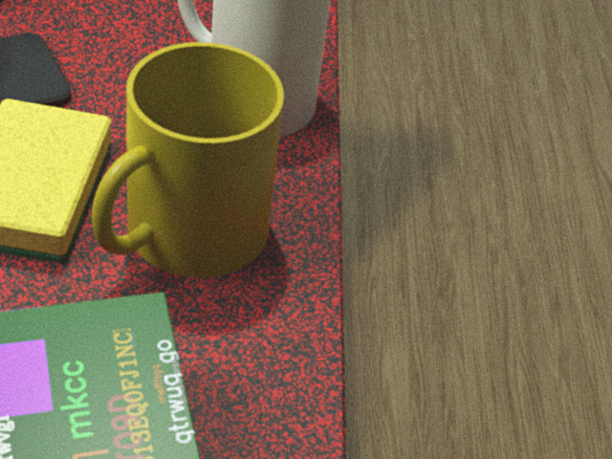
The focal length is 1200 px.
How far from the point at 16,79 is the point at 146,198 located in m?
0.170

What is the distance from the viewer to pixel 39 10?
0.818m

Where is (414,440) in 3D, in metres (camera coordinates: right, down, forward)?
(0.142, 0.276, 1.570)

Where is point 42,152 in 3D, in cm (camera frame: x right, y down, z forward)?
(-14.9, -4.4, 68.6)

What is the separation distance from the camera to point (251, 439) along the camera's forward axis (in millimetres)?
595

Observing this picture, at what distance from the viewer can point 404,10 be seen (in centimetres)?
224.1

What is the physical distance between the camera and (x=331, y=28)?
0.838 metres

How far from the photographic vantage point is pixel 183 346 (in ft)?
2.069

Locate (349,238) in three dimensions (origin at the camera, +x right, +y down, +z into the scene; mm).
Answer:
(66, 14, 1814)

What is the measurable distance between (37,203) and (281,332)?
150 millimetres

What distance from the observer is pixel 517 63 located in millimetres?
2162

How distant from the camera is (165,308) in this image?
572mm

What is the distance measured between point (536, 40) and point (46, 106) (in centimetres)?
163.6

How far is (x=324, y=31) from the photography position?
0.722m

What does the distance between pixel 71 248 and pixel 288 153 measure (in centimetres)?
15.2

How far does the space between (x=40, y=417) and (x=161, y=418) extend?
52 mm

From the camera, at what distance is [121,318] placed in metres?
0.565

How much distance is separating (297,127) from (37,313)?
0.250 m
